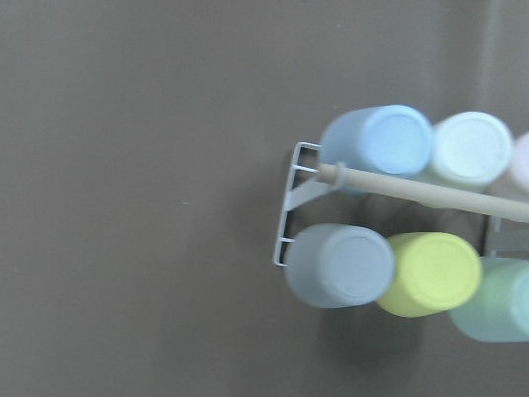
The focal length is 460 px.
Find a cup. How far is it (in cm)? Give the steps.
Location: (339, 264)
Edge pixels: (286, 265), (393, 265)
Apparent size = 393 - 286 = 107 px
Real size ≈ 8.1 cm
Distance = focal length · real size / apparent size = 460 · 8.1 / 107 = 34.8 cm
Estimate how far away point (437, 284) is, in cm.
32.7
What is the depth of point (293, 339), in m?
0.488
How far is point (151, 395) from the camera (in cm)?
47.9
